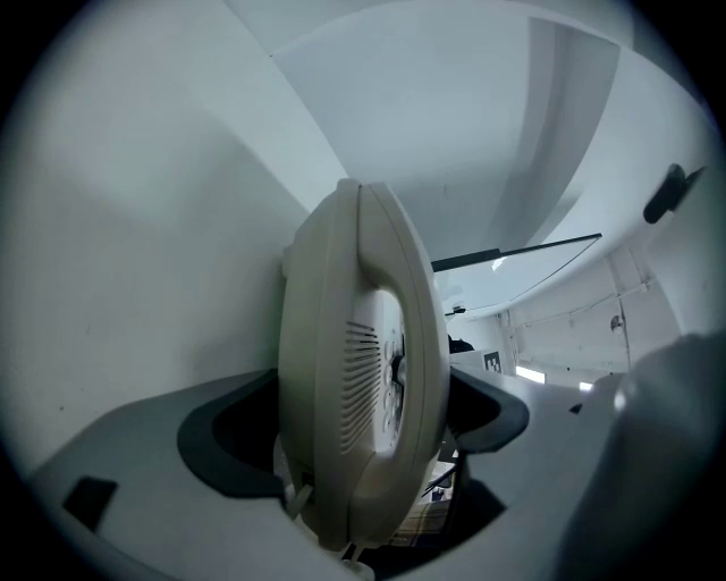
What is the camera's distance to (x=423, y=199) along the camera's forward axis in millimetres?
648

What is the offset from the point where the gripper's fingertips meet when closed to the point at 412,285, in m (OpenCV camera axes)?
(0.014, -0.054, -0.035)

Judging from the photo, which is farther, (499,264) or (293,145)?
(499,264)

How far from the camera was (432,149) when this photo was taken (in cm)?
43.9

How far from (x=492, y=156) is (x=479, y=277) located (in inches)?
18.25

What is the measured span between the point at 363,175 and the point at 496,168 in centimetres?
50.9

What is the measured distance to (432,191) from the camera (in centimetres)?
60.6

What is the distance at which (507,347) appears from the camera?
11.159 feet

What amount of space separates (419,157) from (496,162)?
304 millimetres

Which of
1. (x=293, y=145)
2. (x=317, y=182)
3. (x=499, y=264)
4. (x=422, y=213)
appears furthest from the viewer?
(x=422, y=213)

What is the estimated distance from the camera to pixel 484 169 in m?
0.49

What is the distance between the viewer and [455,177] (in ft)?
1.77

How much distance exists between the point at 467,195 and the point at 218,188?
0.83 m

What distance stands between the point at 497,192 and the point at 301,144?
0.81m

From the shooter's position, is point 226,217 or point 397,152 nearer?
point 226,217

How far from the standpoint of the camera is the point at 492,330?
3711 millimetres

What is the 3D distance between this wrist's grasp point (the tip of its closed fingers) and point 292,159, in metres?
0.22

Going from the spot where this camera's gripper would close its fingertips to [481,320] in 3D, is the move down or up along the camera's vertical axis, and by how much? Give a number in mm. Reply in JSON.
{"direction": "down", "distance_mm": 805}

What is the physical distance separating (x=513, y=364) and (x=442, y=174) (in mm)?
4897

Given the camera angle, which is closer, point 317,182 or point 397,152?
point 317,182

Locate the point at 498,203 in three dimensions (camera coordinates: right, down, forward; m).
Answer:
(0.641, -0.397, 0.640)

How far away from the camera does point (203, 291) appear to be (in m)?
0.07

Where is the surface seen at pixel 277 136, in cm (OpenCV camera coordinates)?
(-9.0, -15.9, 13.4)

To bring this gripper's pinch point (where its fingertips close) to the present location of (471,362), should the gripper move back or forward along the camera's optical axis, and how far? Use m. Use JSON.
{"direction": "forward", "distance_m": 0.074}

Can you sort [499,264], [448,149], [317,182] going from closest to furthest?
[317,182] → [448,149] → [499,264]

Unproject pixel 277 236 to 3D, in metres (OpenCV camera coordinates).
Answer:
(-0.070, -0.041, 0.128)

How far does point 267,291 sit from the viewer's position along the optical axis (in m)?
0.11
